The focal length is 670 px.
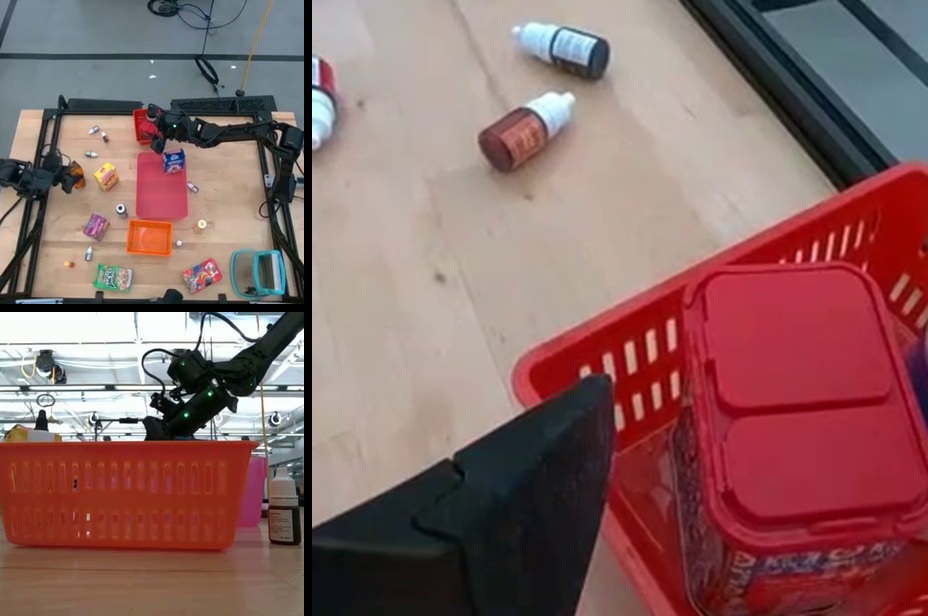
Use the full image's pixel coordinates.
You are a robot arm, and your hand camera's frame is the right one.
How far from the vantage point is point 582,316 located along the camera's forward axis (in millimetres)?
251

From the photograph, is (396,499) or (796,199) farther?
(796,199)

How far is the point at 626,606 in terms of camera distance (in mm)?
194

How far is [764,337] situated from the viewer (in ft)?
0.475

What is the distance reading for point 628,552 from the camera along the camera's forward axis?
0.148 m

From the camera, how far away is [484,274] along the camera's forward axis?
263 mm

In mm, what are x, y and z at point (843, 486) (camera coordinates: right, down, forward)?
(43, 34, 125)

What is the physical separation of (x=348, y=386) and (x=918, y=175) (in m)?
0.202

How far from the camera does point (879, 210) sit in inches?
8.43

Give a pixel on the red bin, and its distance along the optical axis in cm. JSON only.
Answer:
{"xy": [885, 249], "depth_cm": 22.6}

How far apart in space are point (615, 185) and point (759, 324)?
156 mm

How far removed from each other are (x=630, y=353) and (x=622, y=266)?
0.076 meters

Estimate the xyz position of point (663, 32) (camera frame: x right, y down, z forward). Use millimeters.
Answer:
(24, -148, 355)

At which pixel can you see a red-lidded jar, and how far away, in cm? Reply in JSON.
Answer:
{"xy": [811, 397], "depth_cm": 13.6}

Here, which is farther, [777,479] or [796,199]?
[796,199]

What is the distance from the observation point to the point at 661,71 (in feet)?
1.098

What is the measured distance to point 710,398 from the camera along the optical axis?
0.141 meters

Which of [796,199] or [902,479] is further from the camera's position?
[796,199]

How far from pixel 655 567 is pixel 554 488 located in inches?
4.89
